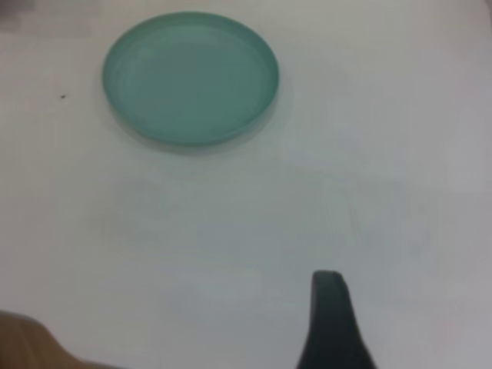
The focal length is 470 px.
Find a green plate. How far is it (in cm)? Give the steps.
Location: (190, 78)
Opposite edges: (103, 78), (278, 78)
Apparent size = 278 − 103 = 175 px
Actual size ≈ 20.5 cm
Distance from the camera = focal length × actual size ÷ apparent size = 470 × 20.5 ÷ 175 = 55.1 cm
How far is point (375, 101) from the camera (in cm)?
56.8
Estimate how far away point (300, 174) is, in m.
0.508
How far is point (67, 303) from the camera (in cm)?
42.1
